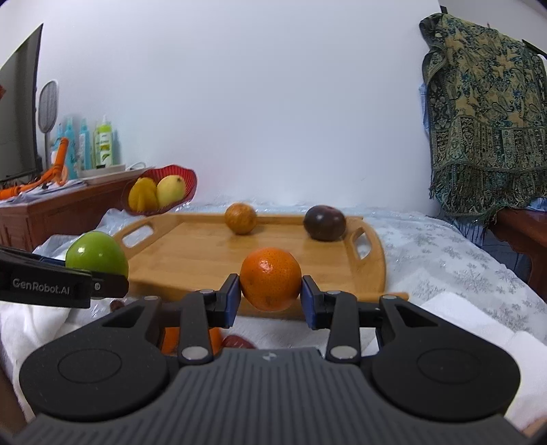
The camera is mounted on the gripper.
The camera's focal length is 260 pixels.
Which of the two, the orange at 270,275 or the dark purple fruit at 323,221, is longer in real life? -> the dark purple fruit
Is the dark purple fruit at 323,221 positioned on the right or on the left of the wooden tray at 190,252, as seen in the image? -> right
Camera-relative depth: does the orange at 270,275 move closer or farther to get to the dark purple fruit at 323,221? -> farther
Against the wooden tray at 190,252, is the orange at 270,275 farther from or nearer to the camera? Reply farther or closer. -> closer
